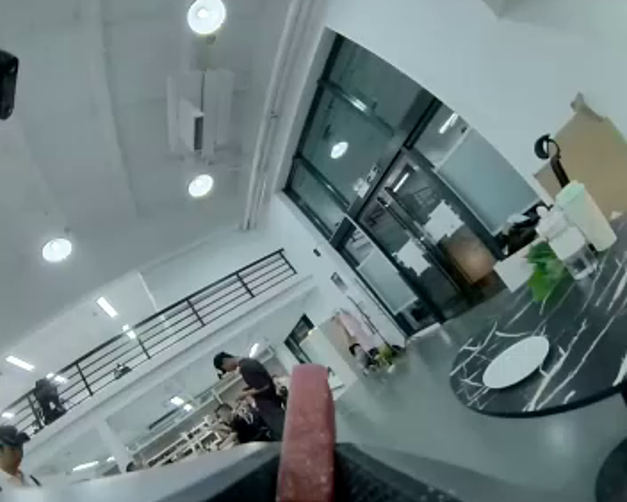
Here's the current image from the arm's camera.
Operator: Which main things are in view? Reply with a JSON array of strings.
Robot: ["black marble-patterned table", "white plate", "green leaves", "clear container", "pale green container", "cardboard", "glass doors", "ceiling lights", "black railing", "people", "red gripper finger"]
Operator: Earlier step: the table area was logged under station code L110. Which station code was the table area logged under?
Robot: L110
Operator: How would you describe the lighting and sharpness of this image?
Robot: The room is brightly lit by ceiling lights, but the image is somewhat soft and lacks fine detail.
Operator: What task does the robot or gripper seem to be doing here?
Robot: Unclear; perhaps approaching a table to handle tableware
Operator: Which is the closer of the two, the plate located at (513, 364) or the point located at (307, 456)? Return JSON.
Robot: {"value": "point located at (307, 456)"}
Operator: How far from the camera would you say pixel (351, 123) is? (Unit: m) Return JSON.
Robot: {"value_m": 4.44}
